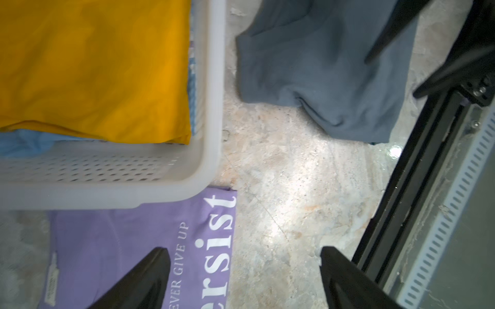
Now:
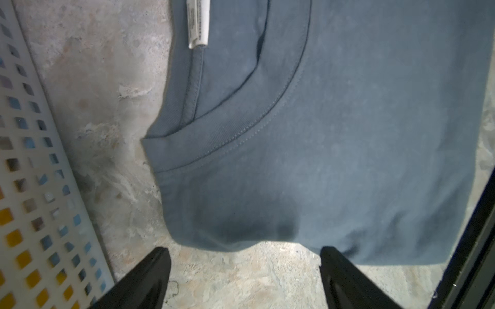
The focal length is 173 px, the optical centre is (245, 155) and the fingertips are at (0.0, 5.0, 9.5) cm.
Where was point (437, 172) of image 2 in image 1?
[386, 91]
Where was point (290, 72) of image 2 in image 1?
[322, 19]
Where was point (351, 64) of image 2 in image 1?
[350, 25]
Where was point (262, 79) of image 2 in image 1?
[308, 19]
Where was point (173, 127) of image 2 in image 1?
[258, 31]
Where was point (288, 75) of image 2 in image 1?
[321, 20]
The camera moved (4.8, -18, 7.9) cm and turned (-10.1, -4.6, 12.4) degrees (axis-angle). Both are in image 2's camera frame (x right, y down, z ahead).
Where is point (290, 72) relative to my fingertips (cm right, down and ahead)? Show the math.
Same point in image 1: (322, 19)
Lens distortion: small, but non-square pixels can throw off triangulation
Depth by eye ≈ 11.3 cm
Right of the camera ≈ 3.0 cm
Down from the camera ≈ -5.1 cm
Offset = (right, down, depth) - fingertips = (3.0, -5.1, 11.3) - (0.0, 5.0, 9.5) = (3.0, -10.1, 1.8) cm
Between the fingers? no
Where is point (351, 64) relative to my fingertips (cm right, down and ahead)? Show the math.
Same point in image 1: (350, 25)
Lens distortion: small, but non-square pixels can throw off triangulation
Depth by eye ≈ 11.7 cm
Right of the camera ≈ 7.2 cm
Down from the camera ≈ -5.8 cm
Offset = (right, down, depth) - fingertips = (7.2, -5.8, 11.7) - (0.0, 5.0, 9.5) = (7.2, -10.8, 2.2) cm
Between the fingers? no
